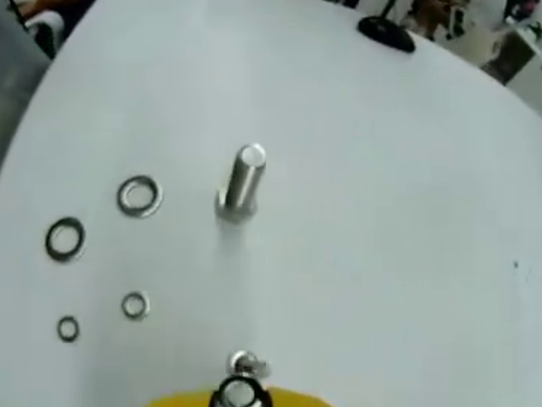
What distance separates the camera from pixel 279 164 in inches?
10.48

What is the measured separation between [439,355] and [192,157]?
27.9 centimetres

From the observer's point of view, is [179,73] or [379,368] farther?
[179,73]

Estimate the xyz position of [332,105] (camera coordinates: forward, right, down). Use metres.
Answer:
(0.323, 0.068, -0.108)

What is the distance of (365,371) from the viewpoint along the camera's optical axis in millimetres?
203

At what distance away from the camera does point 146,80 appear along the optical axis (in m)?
0.281

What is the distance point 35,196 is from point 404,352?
13.12 inches

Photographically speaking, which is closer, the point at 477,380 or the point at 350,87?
the point at 477,380

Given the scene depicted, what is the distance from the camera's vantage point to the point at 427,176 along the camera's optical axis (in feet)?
1.035

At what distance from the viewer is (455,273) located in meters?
0.268

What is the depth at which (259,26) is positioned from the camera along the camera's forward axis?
37.2 cm

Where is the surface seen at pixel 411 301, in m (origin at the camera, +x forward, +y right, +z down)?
(0.240, 0.126, 0.080)

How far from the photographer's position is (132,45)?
30.5 cm

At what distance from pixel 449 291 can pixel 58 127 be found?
40.4 centimetres

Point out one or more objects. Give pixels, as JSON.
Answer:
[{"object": "small washer", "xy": [237, 396]}]

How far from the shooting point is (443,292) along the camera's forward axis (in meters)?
0.254

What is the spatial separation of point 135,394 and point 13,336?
4.08 inches

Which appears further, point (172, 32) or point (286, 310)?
point (172, 32)
